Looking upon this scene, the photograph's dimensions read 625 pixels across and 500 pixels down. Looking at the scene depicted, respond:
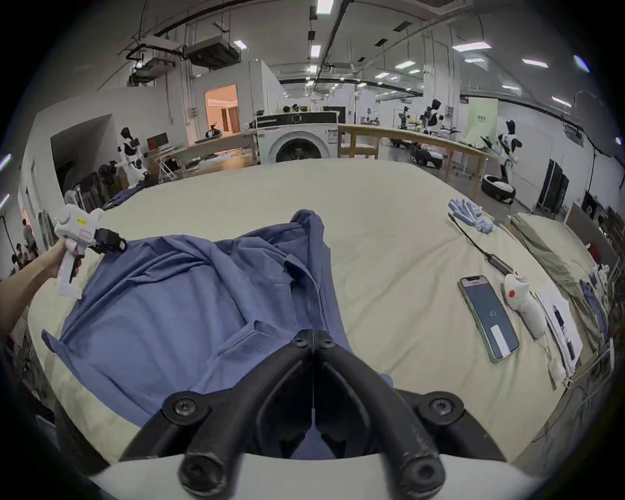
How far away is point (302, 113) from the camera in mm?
1052

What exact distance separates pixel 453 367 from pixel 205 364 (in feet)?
0.881

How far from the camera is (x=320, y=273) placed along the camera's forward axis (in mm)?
242

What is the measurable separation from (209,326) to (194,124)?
683.3 cm

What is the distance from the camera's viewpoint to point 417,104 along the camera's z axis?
4297 millimetres

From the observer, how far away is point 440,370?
0.139 metres

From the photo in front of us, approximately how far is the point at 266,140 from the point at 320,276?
128.1cm

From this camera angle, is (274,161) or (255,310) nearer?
(255,310)

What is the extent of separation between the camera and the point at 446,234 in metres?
0.336

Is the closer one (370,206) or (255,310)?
(255,310)

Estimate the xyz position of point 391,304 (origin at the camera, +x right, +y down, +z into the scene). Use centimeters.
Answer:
(10.0, 6.9, 21.4)

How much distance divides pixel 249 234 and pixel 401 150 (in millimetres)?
6131

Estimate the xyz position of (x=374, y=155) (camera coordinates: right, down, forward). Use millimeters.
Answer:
(791, -1201, 2079)

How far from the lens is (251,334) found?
177 mm

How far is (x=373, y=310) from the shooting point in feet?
0.687

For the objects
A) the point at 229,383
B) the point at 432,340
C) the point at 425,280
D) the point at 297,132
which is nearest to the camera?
the point at 229,383

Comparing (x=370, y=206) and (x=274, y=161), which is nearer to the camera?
(x=370, y=206)

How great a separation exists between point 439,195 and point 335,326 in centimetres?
60.1

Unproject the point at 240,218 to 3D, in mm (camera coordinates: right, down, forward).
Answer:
(-165, -72, 401)

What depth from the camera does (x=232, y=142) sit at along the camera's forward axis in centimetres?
119.9

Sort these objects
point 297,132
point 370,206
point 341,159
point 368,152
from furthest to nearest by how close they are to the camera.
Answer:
point 368,152, point 297,132, point 341,159, point 370,206

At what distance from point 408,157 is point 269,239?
5.002m

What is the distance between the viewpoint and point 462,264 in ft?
0.859
